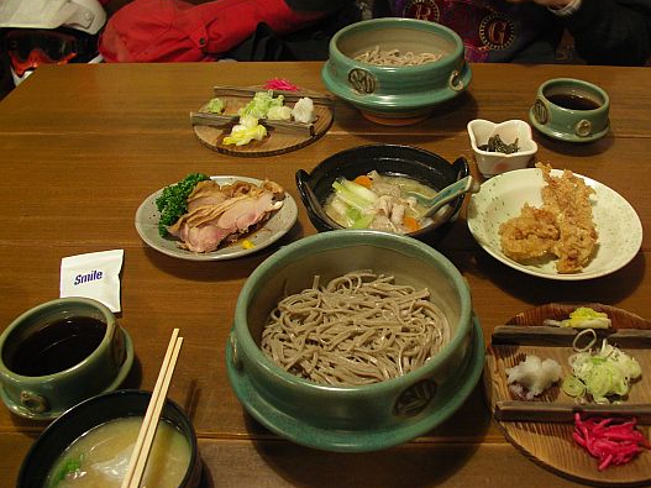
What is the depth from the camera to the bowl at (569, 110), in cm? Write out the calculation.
Edges: (529, 110), (610, 110)
Real size across the line of sight ≈ 11.0 cm
Size in the image = 610 − 529 = 81 px
Focal length ≈ 640 px
Distance from the camera = focal length × real size / size in the image = 640 × 11.0 / 81 = 86.9 cm
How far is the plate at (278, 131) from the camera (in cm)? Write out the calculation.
Edges: (190, 121), (333, 121)
Real size across the line of sight ≈ 19.6 cm
Size in the image = 333 − 190 = 143 px
Distance from the camera = focal length × real size / size in the image = 640 × 19.6 / 143 = 87.7 cm
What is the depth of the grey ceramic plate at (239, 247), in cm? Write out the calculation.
Edges: (140, 238), (293, 198)
Real size across the line of sight ≈ 17.2 cm
Size in the image = √((293 − 140)² + (238 − 198)²) = 158 px
Distance from the camera = focal length × real size / size in the image = 640 × 17.2 / 158 = 69.7 cm
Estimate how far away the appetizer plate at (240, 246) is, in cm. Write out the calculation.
Edges: (141, 239), (294, 199)
Real size across the line of sight ≈ 17.1 cm
Size in the image = √((294 − 141)² + (239 − 199)²) = 158 px
Distance from the camera = focal length × real size / size in the image = 640 × 17.1 / 158 = 69.3 cm
